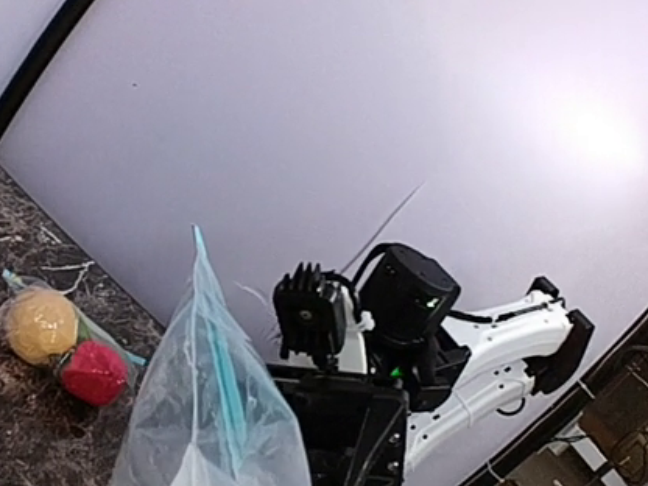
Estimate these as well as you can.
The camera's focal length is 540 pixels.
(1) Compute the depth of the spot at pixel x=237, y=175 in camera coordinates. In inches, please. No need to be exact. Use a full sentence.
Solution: Measured from the camera, the spot at pixel x=237, y=175 is 31 inches away.
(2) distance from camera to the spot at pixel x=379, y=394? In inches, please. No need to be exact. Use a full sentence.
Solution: From the viewpoint of this photo, the spot at pixel x=379, y=394 is 12 inches away.
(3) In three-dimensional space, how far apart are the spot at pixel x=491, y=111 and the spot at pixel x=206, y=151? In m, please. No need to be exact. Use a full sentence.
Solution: The actual distance between the spot at pixel x=491, y=111 and the spot at pixel x=206, y=151 is close to 0.42 metres.
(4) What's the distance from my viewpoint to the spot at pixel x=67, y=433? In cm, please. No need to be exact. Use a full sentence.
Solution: The camera sees the spot at pixel x=67, y=433 at a depth of 45 centimetres.
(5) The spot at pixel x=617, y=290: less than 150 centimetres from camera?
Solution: Yes.
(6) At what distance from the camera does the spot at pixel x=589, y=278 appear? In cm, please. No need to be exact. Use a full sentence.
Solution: The range from the camera to the spot at pixel x=589, y=278 is 76 centimetres.
